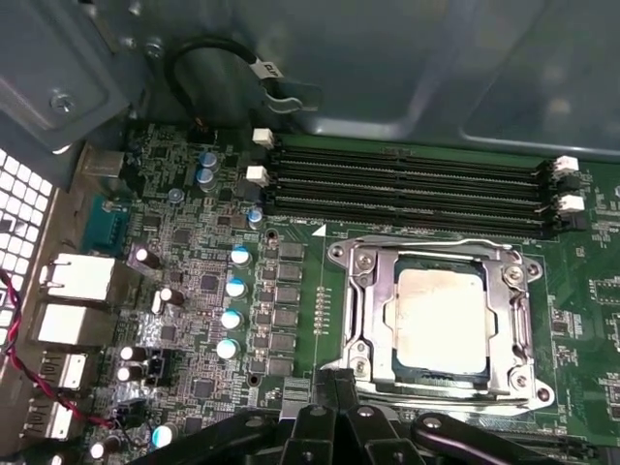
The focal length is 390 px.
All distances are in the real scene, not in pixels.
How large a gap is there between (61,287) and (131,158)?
75 mm

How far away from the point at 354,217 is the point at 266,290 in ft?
0.178

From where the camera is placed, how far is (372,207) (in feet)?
0.628

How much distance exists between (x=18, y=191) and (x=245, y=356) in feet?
0.353

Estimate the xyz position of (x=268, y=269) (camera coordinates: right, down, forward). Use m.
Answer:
(-0.019, 0.015, 0.181)

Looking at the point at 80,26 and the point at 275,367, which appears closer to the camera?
the point at 80,26

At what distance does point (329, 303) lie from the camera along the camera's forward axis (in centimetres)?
17.8

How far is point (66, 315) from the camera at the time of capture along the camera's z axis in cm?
14.6

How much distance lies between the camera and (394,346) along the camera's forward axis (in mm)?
166

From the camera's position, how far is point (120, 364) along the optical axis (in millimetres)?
164

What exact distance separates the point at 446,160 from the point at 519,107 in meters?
0.040

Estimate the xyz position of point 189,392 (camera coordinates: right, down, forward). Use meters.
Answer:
(-0.052, 0.067, 0.165)

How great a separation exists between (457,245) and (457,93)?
0.228ft

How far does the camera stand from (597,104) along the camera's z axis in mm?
166

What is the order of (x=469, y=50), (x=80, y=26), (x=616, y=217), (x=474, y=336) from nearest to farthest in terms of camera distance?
1. (x=80, y=26)
2. (x=469, y=50)
3. (x=474, y=336)
4. (x=616, y=217)

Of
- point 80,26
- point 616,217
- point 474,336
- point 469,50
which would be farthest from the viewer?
point 616,217

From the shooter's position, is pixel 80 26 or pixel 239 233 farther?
pixel 239 233

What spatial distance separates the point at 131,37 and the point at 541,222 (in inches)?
7.88

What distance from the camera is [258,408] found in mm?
164

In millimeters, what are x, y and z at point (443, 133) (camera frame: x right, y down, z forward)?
(69, -54, 196)

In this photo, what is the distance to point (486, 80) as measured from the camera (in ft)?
0.525

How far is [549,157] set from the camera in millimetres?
204

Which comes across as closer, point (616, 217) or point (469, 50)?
point (469, 50)
